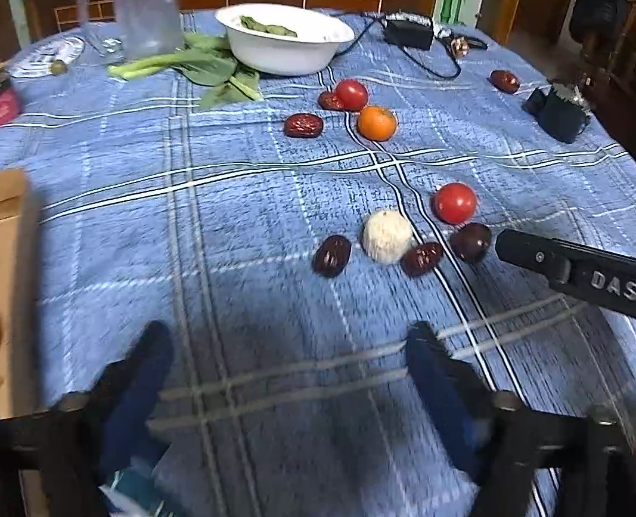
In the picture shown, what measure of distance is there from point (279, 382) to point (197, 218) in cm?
11.9

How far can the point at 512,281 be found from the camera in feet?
0.741

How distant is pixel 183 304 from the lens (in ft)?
0.628

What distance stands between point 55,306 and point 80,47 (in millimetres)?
441

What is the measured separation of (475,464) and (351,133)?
0.928ft

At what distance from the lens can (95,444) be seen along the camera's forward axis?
63 millimetres

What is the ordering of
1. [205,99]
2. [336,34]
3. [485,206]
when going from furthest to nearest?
1. [336,34]
2. [205,99]
3. [485,206]

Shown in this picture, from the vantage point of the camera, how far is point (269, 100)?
0.318 m

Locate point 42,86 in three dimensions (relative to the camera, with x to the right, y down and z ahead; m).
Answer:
(-0.344, -0.210, 0.324)

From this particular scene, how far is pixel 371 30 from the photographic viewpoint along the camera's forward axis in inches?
19.06

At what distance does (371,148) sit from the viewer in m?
0.290

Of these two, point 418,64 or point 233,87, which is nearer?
point 233,87

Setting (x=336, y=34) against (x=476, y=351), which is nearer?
(x=476, y=351)

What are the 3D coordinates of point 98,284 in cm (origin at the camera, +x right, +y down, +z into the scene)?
(-12.9, 1.8, 18.9)

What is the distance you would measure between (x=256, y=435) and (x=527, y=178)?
0.294 metres

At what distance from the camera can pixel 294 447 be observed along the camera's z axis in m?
0.154

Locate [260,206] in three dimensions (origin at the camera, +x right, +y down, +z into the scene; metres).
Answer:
(-0.038, -0.034, 0.240)

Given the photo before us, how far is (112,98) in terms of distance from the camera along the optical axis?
0.310m

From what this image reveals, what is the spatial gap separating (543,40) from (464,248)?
486.4 centimetres

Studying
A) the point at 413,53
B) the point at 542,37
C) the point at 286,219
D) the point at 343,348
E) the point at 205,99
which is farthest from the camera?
the point at 542,37

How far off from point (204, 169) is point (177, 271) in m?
0.089

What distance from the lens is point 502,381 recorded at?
0.183m

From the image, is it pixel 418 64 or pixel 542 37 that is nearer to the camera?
pixel 418 64
